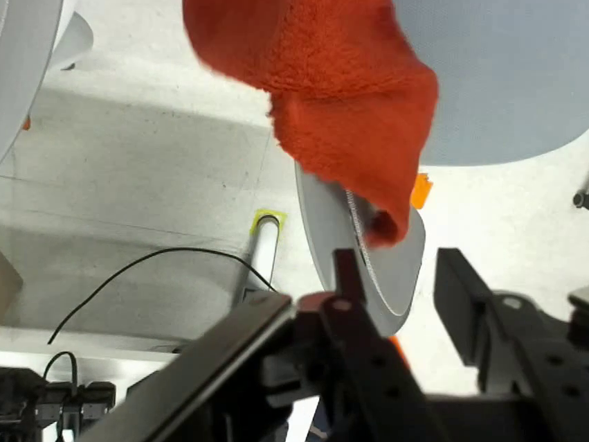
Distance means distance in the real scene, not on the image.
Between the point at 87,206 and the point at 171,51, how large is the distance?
0.468m

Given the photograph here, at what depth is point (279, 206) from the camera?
4.621 feet

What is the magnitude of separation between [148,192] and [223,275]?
0.323m

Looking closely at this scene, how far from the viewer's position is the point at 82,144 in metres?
1.286

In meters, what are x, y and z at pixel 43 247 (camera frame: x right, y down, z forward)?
(-0.680, 0.073, 1.407)

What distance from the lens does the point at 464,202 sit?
1429 millimetres

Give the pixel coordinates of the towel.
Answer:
(349, 84)

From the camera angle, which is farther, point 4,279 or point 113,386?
point 4,279

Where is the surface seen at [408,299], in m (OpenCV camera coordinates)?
(0.106, 0.073, 0.464)

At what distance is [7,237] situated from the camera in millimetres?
1384

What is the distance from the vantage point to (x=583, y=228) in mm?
1516

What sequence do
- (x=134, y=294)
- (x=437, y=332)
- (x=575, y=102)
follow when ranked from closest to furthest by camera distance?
(x=575, y=102)
(x=134, y=294)
(x=437, y=332)

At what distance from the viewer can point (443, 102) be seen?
753 millimetres

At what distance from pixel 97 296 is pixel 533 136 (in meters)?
1.228

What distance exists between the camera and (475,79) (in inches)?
29.22

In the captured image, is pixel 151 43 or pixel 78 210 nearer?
pixel 151 43

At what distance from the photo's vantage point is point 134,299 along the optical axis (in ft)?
4.937

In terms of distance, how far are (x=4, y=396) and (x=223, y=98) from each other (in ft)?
2.637
